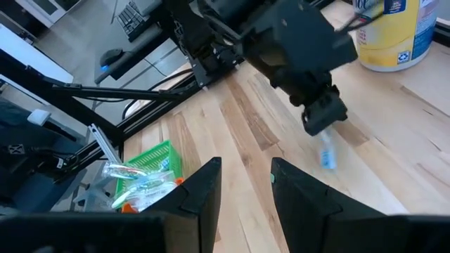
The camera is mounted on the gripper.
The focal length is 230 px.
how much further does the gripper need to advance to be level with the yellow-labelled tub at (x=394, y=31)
0.274 meters.
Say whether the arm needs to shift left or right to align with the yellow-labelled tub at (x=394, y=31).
Right.
